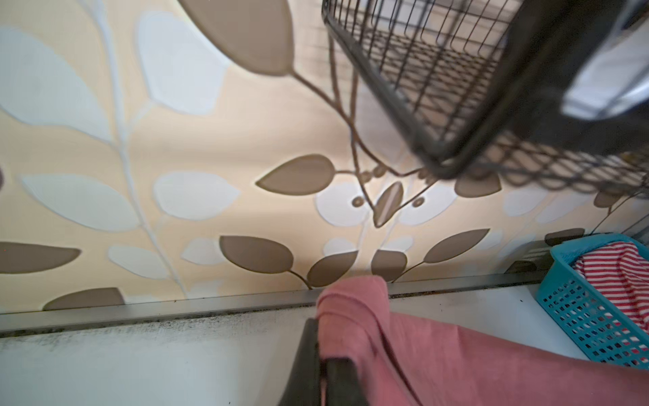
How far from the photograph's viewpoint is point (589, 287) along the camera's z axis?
347 millimetres

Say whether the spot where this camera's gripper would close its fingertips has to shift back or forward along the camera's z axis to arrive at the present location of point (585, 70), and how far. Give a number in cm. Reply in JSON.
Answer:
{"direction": "back", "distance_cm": 4.4}

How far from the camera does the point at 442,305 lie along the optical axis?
40.2 centimetres

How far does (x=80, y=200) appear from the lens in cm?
22.1

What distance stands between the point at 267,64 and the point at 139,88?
0.319 feet

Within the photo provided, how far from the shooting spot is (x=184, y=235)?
0.272 metres

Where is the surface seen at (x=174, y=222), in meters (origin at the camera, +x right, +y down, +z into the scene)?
(-0.170, 0.020, 0.257)

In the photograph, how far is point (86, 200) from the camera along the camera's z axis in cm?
22.1

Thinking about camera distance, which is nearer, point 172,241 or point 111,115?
point 111,115

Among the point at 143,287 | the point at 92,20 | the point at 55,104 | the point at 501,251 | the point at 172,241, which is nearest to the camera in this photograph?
the point at 92,20

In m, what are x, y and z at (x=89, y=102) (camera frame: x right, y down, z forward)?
(-0.177, -0.071, 0.171)

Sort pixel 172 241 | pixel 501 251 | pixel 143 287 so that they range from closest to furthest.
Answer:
pixel 172 241, pixel 143 287, pixel 501 251

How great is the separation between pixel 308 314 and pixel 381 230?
0.166 meters

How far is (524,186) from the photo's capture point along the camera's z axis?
0.328 metres

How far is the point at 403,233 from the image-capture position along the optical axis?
34.8 cm

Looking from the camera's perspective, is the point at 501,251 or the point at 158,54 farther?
the point at 501,251

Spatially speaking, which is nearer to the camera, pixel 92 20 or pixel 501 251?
pixel 92 20

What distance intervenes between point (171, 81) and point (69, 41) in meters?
0.057

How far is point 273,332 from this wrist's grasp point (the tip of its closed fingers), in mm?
272

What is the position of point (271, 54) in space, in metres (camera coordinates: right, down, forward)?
(-0.040, -0.105, 0.171)

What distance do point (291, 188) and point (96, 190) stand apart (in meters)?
0.186

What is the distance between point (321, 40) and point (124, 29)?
0.432ft

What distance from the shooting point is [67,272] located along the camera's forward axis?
0.277 meters

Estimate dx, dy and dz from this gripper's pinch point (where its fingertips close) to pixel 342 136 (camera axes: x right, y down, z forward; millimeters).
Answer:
(19, -113, 131)

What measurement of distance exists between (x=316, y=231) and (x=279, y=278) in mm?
114

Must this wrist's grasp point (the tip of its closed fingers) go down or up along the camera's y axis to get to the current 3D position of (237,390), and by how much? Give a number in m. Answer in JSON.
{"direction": "down", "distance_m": 0.161}

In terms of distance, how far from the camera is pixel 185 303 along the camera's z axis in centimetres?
34.7
